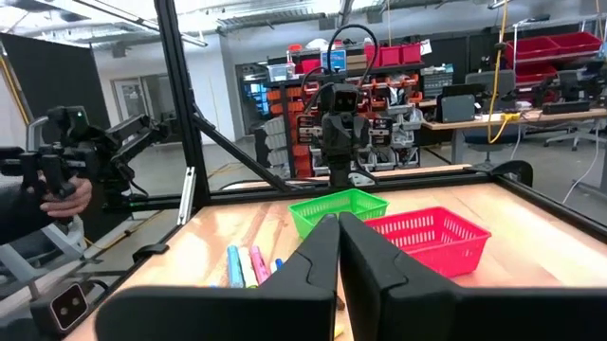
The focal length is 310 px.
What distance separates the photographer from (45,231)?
54.35 inches

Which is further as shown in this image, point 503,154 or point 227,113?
point 227,113

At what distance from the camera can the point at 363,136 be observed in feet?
1.836

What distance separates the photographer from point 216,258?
0.523 metres

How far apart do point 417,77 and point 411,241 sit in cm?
186.3

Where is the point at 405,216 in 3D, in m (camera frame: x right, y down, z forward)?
(0.153, 0.069, 0.467)

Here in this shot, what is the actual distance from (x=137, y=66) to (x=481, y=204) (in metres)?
4.952

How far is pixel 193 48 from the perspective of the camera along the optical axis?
436.5 centimetres

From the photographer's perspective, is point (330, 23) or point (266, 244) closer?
point (266, 244)

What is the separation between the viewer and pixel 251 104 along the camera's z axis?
4.553 m

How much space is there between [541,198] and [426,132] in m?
1.967

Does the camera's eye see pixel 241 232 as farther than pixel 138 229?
No

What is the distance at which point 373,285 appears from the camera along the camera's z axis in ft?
0.213

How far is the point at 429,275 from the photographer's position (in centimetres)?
6.2

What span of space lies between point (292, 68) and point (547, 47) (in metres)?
2.946

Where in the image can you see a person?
(78, 197)

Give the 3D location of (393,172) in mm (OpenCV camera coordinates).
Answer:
(242, 4, 844)

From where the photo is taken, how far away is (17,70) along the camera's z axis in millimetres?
1914
